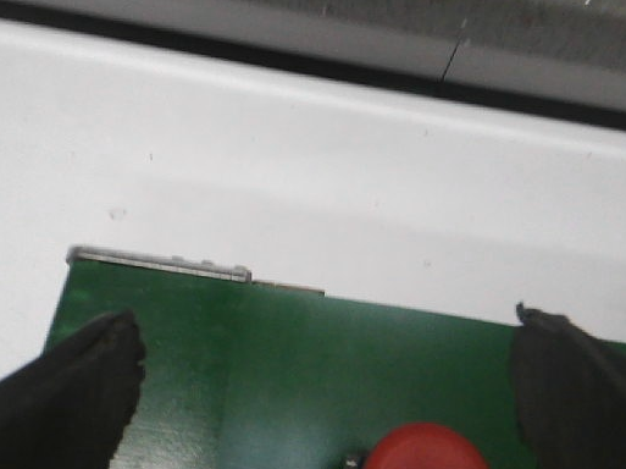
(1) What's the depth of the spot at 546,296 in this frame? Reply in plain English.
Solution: It's roughly 340 mm from the lens.
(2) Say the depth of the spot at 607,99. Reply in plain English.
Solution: The depth is 383 mm.
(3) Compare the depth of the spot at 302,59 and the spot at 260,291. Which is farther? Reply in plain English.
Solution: The spot at 302,59, by depth.
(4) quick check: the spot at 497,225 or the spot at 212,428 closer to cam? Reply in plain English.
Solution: The nearer one is the spot at 212,428.
